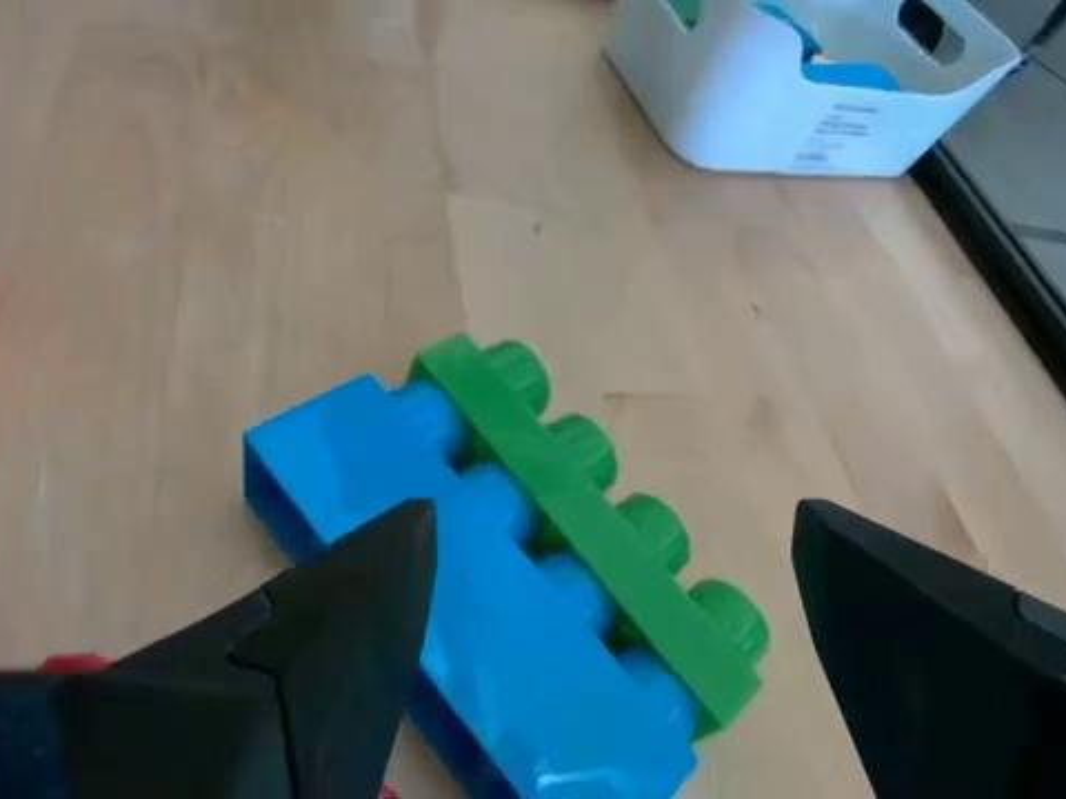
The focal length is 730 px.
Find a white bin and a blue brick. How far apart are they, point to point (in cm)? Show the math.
White bin: at (813, 89), depth ~ 34.1 cm
Blue brick: at (478, 591), depth ~ 16.9 cm
Difference in the image plane ~ 23.9 cm
Depth difference = 34.1 - 16.9 = 17.2 cm
Straight-line distance = sqrt(difference in the image plane**2 + depth difference**2) = sqrt(23.9**2 + 17.2**2) = 29.4 cm
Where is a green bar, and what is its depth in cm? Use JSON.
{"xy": [589, 516], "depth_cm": 19.1}
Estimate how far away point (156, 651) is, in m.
0.063
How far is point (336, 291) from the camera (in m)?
0.249
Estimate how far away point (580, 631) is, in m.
0.172
